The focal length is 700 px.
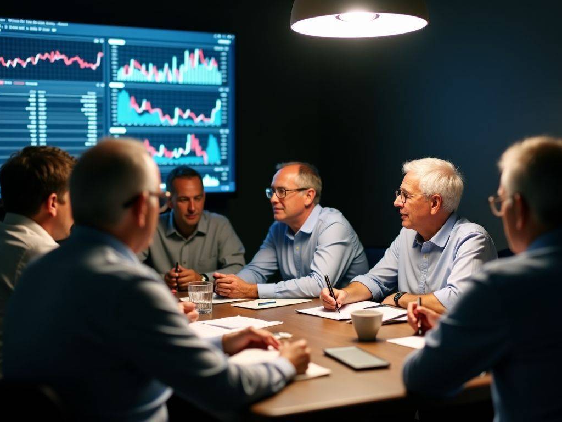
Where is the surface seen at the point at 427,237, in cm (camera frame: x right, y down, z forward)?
(66, 12, 316)

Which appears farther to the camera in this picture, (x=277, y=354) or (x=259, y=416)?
(x=277, y=354)

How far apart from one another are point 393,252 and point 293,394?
173cm

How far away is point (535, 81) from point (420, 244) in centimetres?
105

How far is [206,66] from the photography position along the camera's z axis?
4.64 meters

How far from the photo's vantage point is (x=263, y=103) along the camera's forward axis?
16.5 ft

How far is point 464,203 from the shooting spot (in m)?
3.93

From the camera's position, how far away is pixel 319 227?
3710 mm

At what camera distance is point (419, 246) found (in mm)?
3190

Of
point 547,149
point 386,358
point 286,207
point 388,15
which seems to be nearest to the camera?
point 547,149

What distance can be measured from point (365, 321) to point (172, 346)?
83 centimetres

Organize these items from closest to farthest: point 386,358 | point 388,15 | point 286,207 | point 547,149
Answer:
point 547,149 < point 386,358 < point 388,15 < point 286,207

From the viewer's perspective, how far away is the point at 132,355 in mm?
1540

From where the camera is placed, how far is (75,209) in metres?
1.67

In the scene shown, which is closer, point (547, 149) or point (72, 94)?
point (547, 149)

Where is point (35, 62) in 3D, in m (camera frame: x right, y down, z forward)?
(-1.46, -0.88, 4.22)

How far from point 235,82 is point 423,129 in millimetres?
1314

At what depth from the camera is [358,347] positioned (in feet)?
6.99

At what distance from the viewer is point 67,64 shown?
4.30m

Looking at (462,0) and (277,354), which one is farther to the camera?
(462,0)

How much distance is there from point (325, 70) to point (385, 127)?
0.81m

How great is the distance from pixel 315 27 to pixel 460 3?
143cm

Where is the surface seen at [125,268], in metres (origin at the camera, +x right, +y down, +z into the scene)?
(-0.34, 0.13, 1.56)
